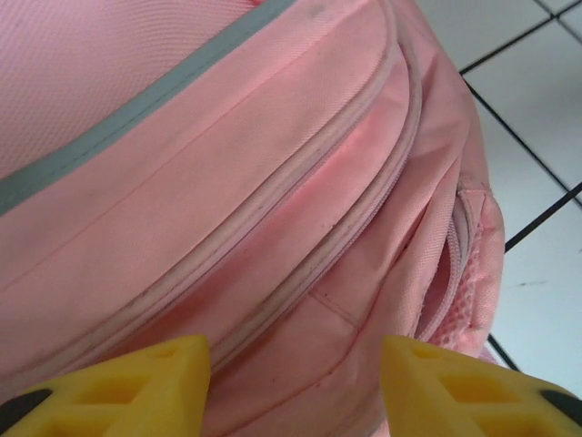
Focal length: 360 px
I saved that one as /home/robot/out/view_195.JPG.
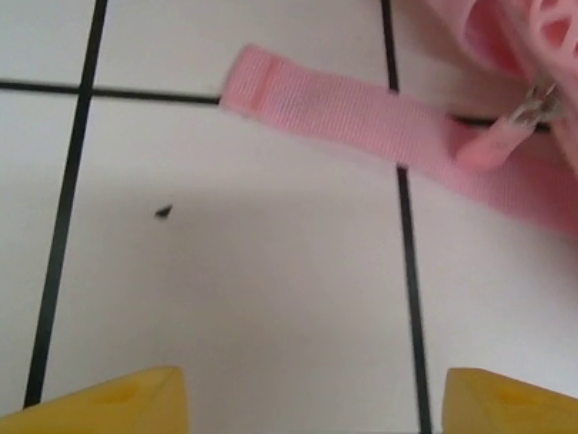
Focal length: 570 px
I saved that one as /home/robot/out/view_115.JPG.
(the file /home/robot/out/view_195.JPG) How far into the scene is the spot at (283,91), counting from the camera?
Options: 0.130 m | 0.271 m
0.130 m
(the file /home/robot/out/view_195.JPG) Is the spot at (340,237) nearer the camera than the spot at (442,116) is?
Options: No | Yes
Yes
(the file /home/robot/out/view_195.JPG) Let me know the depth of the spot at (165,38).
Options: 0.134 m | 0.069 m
0.134 m
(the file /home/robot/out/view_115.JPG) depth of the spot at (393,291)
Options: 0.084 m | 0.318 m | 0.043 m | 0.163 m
0.163 m
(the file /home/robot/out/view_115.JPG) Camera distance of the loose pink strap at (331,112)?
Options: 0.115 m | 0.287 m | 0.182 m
0.182 m
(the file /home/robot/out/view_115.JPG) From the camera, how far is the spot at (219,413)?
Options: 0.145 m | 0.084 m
0.145 m
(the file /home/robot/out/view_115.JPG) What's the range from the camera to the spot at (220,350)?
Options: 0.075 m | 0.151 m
0.151 m
